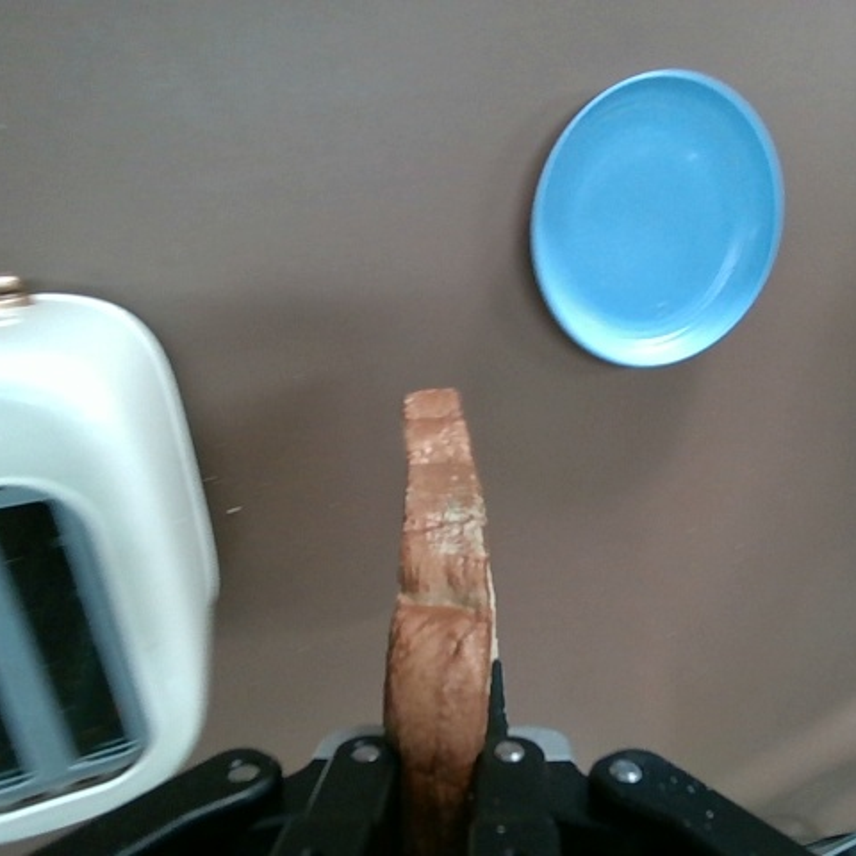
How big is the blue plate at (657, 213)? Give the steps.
Physical span ≈ 19.6 cm
Opposite edges: (657, 72), (657, 364)
Apparent span = 364 − 72 = 292 px
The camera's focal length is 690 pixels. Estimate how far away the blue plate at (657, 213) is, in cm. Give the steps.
Depth = focal length × physical span / apparent span = 690 × 19.6 / 292 = 46.3 cm
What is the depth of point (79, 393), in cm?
26.6
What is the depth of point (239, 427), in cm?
44.4
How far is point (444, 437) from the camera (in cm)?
16.3
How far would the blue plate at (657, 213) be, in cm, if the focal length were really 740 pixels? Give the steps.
Depth = focal length × physical span / apparent span = 740 × 19.6 / 292 = 49.7 cm
